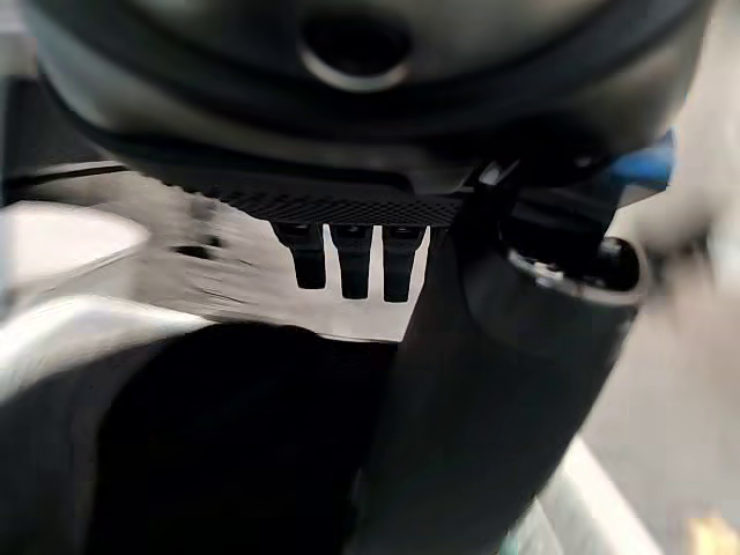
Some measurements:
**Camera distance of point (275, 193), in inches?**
2.6 in

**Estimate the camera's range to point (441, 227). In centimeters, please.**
8.0 cm

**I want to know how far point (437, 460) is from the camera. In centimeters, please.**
7.7 cm

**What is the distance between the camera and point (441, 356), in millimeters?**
67 mm

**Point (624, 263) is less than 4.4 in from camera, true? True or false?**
true

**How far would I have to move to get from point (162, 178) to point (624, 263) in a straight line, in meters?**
0.082 m

